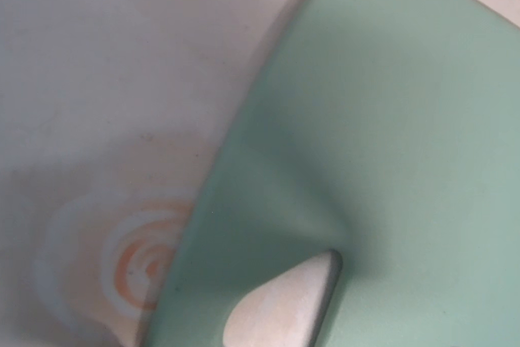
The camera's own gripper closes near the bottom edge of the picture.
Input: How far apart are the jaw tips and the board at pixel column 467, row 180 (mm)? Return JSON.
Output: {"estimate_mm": 84}
